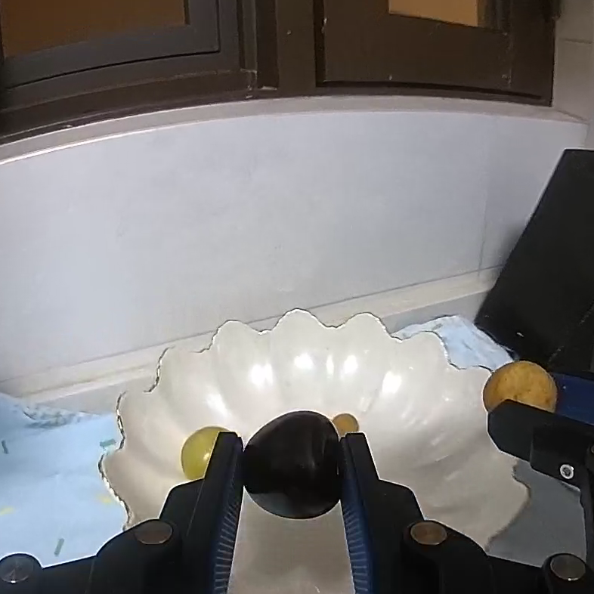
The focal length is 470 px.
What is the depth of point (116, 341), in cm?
38.5
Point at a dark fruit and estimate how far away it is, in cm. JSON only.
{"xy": [293, 456], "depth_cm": 11.3}
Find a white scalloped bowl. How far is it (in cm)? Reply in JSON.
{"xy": [419, 409], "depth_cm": 36.5}
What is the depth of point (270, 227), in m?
0.39
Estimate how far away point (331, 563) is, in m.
0.27
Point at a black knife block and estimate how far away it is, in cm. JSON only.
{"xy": [583, 259], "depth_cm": 34.2}
